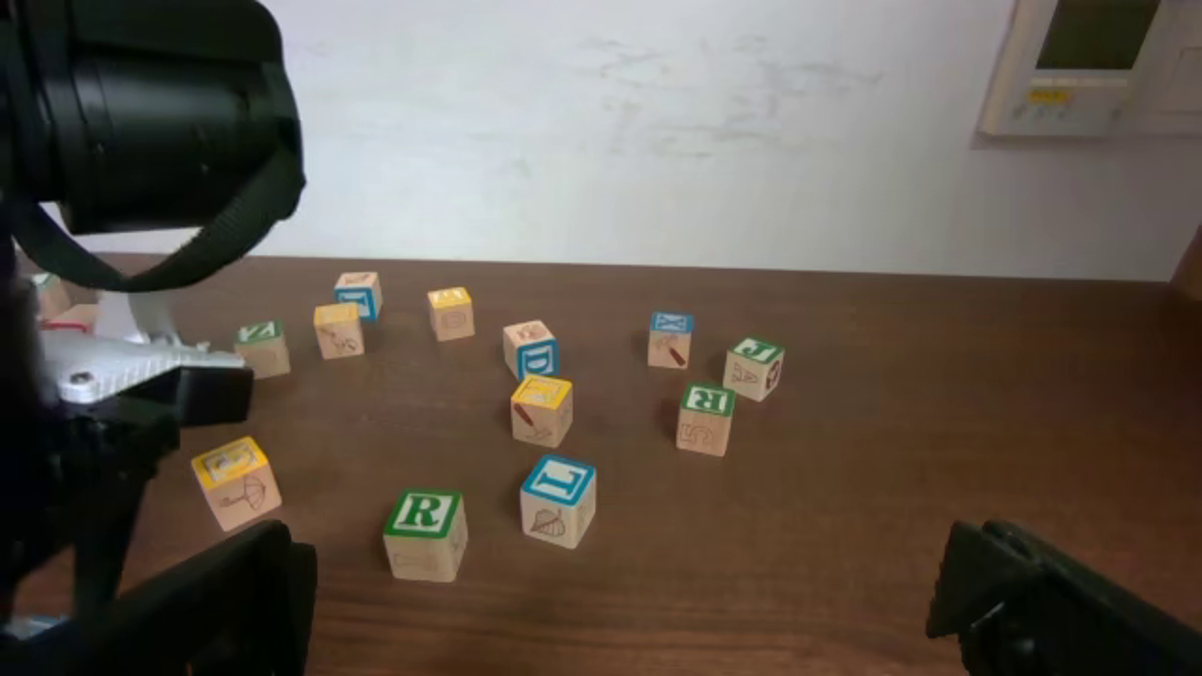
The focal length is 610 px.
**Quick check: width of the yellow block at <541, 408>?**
My estimate is 38 mm.

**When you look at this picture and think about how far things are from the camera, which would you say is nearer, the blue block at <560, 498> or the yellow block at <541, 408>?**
Closer: the blue block

